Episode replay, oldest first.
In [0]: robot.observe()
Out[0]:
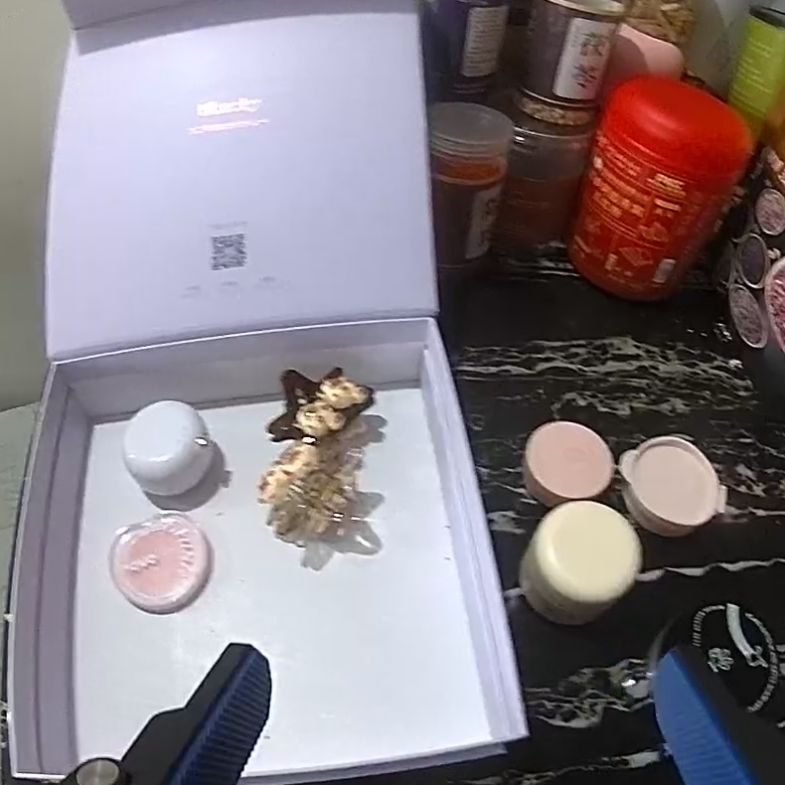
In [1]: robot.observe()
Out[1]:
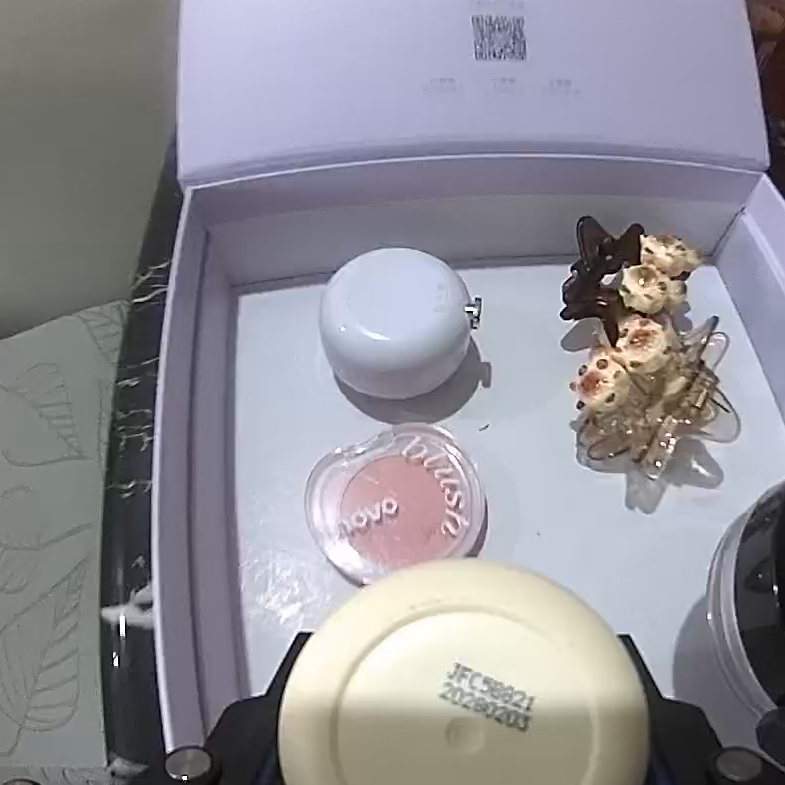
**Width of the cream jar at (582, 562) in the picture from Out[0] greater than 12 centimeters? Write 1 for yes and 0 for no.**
0

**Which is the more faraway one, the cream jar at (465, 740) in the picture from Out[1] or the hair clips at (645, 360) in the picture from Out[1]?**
The hair clips, it's more distant.

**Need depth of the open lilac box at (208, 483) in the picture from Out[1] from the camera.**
Maybe 16.9 centimeters.

